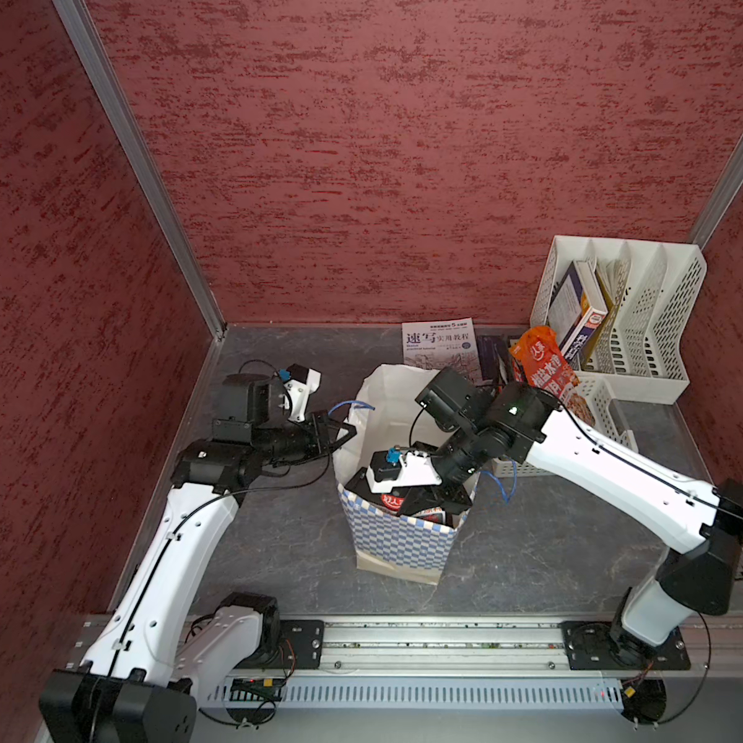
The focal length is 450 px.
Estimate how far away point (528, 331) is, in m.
0.962
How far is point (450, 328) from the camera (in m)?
1.217
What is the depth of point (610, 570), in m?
0.837
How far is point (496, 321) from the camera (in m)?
1.267
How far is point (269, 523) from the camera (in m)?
0.891
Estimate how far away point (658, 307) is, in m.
1.178
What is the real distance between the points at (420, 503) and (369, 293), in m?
0.714
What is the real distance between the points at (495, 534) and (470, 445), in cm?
42.4
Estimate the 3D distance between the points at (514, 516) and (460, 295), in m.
0.577
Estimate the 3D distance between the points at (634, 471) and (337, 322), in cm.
95.2
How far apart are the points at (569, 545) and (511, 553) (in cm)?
11.8
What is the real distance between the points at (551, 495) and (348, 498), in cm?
48.5
